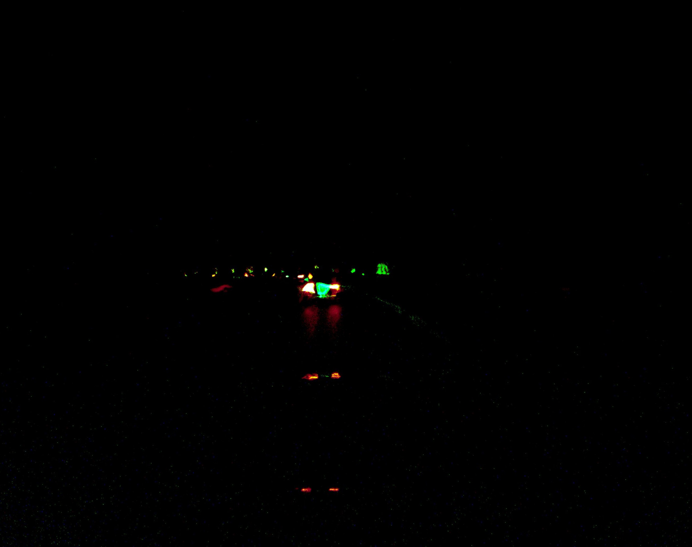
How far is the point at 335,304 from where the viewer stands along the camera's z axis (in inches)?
482

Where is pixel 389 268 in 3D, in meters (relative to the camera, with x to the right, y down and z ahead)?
(4.20, -0.36, 28.24)

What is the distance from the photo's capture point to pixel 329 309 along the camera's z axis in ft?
36.7

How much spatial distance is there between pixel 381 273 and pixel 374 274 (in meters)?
0.72

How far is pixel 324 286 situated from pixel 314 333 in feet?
18.4

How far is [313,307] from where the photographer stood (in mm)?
11696

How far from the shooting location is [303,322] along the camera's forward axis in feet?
26.9

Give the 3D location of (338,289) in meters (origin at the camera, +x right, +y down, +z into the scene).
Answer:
(-0.57, 0.82, 12.41)

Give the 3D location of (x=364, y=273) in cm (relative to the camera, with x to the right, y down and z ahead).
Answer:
(158, 20, 3105)

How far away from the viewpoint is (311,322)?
8026mm

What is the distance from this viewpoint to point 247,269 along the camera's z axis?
238 ft

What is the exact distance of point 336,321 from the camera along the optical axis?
8.16 meters

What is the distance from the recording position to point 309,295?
12238 mm

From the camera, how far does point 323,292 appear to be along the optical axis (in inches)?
485
